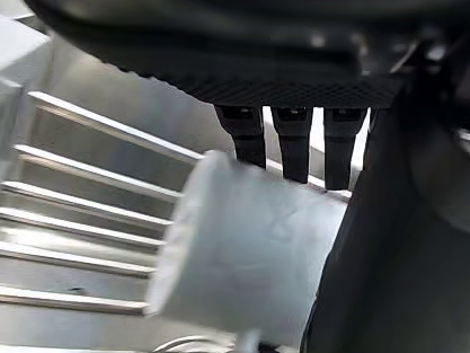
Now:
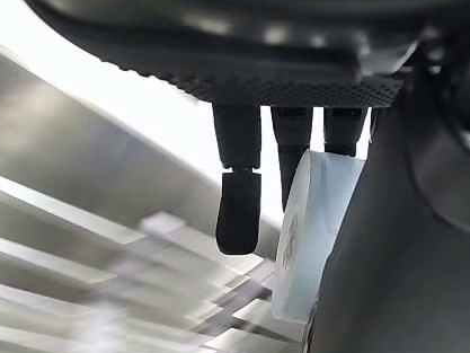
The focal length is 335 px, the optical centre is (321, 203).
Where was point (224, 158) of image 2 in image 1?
moved
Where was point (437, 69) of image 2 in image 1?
on the gripper
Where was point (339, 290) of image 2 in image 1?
on the gripper
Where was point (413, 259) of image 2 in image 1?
on the gripper
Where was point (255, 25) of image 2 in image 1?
on the gripper
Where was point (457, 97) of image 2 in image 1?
on the gripper
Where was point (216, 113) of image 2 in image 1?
on the gripper
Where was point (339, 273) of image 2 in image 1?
on the gripper
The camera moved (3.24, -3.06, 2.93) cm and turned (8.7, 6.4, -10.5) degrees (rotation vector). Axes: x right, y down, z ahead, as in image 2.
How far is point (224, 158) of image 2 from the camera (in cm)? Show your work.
Same point in image 1: it moved, so can't triangulate
Estimated depth ≈ 13.6 cm
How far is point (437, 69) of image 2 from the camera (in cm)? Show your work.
Same point in image 1: it moves with the camera, so can't triangulate
Estimated depth ≈ 4.9 cm
